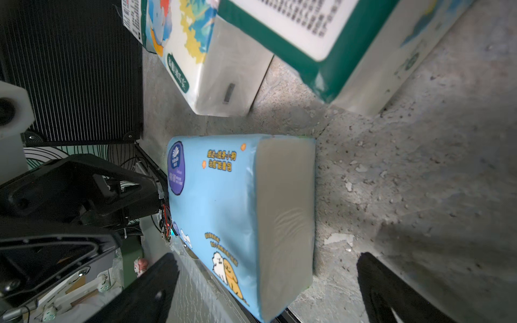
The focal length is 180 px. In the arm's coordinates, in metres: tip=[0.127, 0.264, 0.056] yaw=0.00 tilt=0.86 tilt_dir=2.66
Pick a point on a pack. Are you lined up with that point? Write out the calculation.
Pack: pixel (238, 212)
Where the gripper would land, going straight down: (278, 254)
Error right in the picture ≈ -0.018 m
Error up in the picture ≈ 0.022 m
Picture right, in the arm's axes = (cos(yaw), sin(yaw)) = (cos(0.00), sin(0.00)) = (1.000, 0.000)
Picture up, in the arm's axes = (-sin(yaw), cos(yaw)) = (0.000, 1.000)
Move = error right × picture right + error up × picture up = -0.018 × (1.000, 0.000) + 0.022 × (0.000, 1.000) = (-0.018, 0.022) m
Target = tip + move = (0.127, 0.264) + (-0.018, 0.022) = (0.109, 0.286) m
Distance to move = √((-0.018)² + 0.022²) = 0.028 m
Lined up (within 0.02 m)? 0.028 ≥ 0.02, so no
